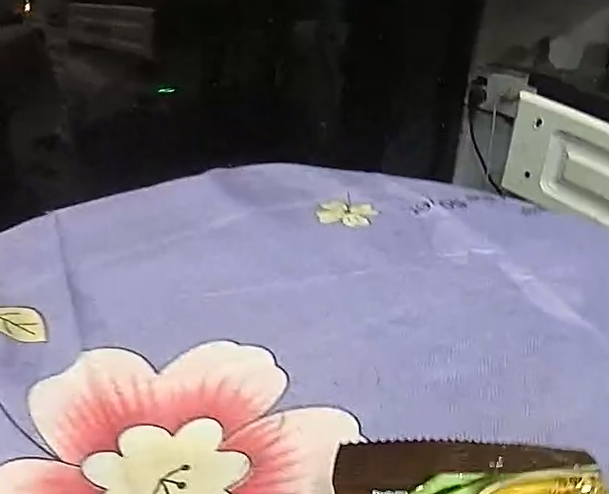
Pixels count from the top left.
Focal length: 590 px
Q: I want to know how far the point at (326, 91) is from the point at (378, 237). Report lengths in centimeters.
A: Roughly 112.6 centimetres in a straight line.
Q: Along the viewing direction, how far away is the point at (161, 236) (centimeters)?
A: That's 35.7 centimetres.
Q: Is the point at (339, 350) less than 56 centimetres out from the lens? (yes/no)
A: Yes
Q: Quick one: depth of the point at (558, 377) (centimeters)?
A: Depth: 24.9 centimetres.
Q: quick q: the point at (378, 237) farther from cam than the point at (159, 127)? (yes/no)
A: No
